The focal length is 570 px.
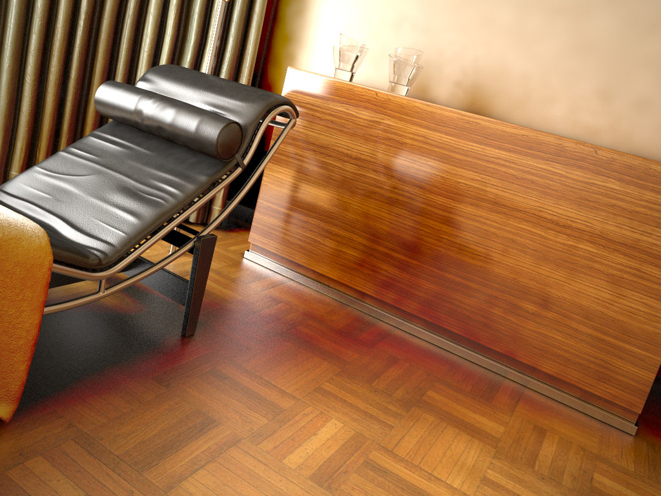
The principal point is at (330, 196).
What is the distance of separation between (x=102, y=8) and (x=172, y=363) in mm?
1792

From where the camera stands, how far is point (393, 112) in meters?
2.25

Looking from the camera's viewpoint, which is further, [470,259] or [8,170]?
[8,170]

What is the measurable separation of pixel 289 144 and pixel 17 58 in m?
1.28

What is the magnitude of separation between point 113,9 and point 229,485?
7.20 feet

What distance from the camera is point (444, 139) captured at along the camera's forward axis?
2156 millimetres

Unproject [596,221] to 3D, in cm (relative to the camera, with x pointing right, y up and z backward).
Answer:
(90, -8, -192)

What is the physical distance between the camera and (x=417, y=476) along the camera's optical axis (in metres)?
1.44

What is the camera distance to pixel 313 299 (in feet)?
7.81

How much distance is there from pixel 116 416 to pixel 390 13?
208 cm

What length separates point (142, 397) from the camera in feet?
4.82

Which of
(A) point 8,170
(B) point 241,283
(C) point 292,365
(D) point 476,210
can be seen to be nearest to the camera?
(C) point 292,365

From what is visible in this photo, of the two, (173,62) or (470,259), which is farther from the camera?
(173,62)

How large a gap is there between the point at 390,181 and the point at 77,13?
167 cm

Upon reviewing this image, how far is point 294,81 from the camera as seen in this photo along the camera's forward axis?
8.05 ft

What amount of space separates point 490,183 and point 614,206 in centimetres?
41

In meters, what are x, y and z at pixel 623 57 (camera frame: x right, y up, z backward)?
(1.15, 0.55, -2.24)

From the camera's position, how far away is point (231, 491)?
1.23m

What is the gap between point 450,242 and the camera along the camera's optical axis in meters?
2.17

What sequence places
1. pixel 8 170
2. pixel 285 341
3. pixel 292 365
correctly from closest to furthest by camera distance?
pixel 292 365
pixel 285 341
pixel 8 170

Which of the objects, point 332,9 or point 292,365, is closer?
point 292,365

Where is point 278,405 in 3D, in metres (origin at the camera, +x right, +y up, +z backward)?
(-0.14, -0.58, -1.58)

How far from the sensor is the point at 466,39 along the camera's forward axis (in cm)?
253
